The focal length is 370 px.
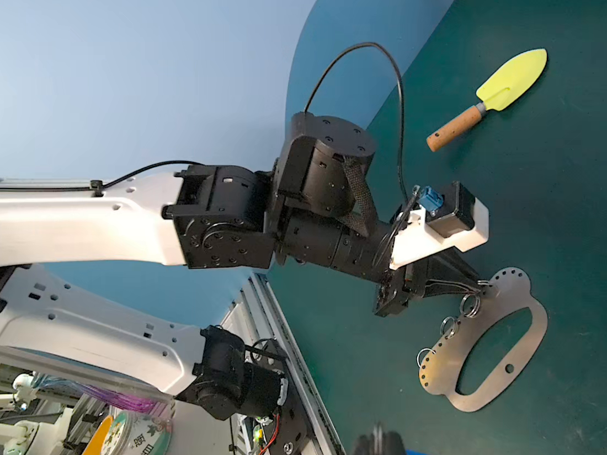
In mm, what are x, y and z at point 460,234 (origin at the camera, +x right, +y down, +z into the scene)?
(120, 5, 266)

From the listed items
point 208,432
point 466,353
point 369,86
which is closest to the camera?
point 466,353

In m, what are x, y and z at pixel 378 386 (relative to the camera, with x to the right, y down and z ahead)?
(0.090, 0.174, 0.421)

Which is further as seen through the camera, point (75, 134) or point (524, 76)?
point (75, 134)

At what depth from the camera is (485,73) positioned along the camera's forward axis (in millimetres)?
531

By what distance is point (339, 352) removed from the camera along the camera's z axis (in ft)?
1.655

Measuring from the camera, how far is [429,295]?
342 mm

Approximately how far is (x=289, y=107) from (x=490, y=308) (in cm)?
53.4

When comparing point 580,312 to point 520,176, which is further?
point 520,176

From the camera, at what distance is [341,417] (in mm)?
446

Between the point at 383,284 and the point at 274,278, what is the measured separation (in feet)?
1.408

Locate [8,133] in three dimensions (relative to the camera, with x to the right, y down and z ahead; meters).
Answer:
(-0.423, -0.128, 0.649)

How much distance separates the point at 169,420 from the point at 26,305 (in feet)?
1.648

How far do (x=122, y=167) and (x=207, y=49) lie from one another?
0.778 feet

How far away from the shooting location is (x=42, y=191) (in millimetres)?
312

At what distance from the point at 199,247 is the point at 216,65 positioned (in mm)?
468

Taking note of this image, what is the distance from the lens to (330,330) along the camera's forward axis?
1.772 ft

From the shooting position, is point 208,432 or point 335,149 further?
point 208,432

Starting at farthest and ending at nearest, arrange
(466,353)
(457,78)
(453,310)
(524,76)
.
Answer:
(457,78), (524,76), (453,310), (466,353)

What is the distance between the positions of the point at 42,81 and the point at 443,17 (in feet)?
2.274

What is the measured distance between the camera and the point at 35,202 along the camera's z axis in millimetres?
306

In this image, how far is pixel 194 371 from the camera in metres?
0.462

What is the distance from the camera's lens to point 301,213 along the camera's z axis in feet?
1.082
